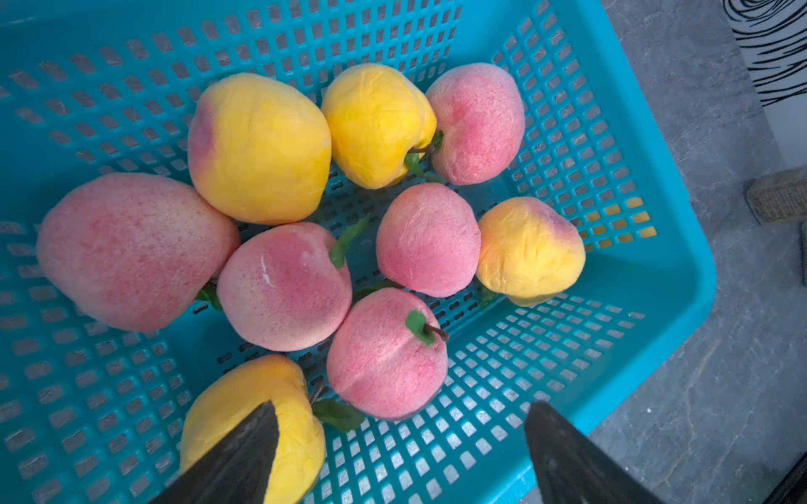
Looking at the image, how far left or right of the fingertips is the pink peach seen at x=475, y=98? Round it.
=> 2in to the right, roughly.
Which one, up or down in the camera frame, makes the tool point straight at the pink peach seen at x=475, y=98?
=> Shift up.
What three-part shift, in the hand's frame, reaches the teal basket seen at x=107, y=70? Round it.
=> Move the gripper 5in to the left, 4in up and 3in forward.
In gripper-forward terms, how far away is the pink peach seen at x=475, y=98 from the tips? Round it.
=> The pink peach seen at x=475, y=98 is 6in ahead.
